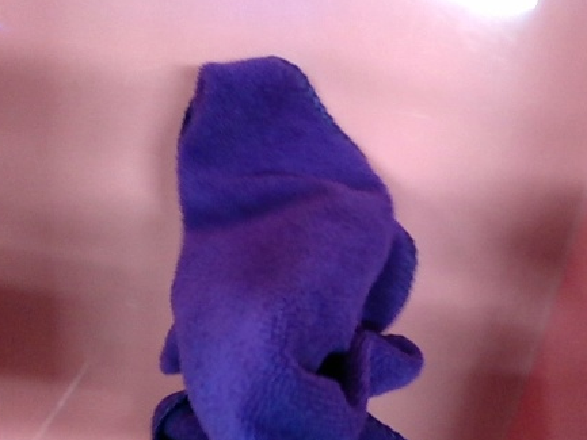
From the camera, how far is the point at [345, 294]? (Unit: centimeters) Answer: 13.2
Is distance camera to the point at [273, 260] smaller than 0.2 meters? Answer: Yes
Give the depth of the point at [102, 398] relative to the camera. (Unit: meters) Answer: 0.219
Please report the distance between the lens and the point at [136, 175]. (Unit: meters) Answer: 0.191
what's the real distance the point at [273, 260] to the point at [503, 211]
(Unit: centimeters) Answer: 10.9
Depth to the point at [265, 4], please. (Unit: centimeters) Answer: 17.4
